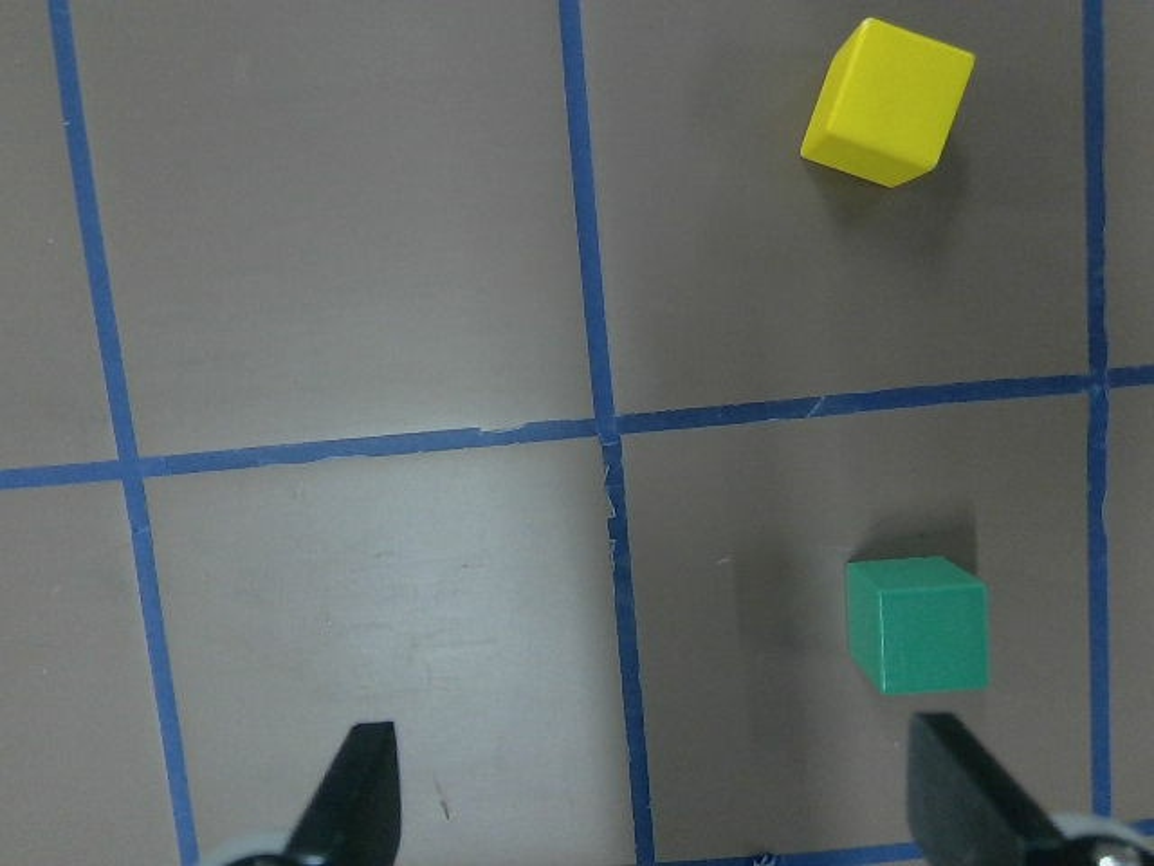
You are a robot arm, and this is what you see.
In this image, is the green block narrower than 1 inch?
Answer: no
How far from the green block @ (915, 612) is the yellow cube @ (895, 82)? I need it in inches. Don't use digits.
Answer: nine inches
